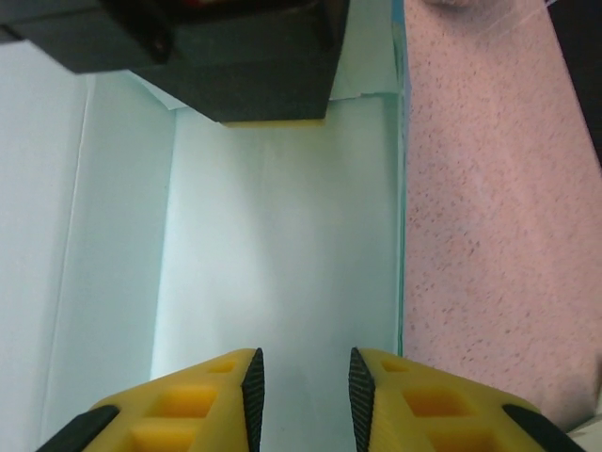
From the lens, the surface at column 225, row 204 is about 18.5 cm away.
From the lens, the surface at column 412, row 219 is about 25.7 cm away.
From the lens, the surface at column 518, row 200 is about 32.6 cm away.
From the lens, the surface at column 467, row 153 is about 30.1 cm away.
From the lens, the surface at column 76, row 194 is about 15.9 cm away.
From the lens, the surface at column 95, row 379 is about 15.2 cm away.
